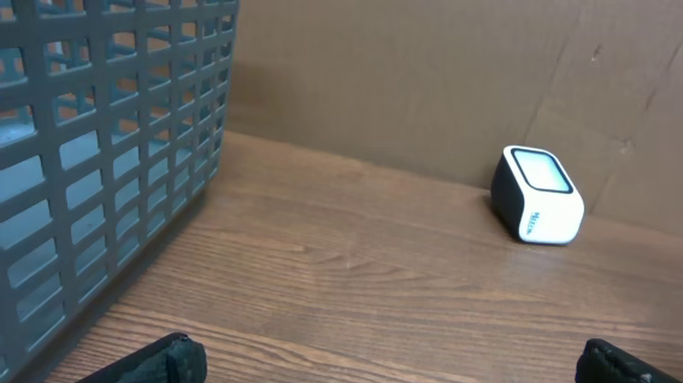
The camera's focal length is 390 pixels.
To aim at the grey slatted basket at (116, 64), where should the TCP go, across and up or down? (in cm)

left 14.2 and up 5.5

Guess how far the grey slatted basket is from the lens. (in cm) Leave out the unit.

20.4

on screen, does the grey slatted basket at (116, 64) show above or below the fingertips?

above

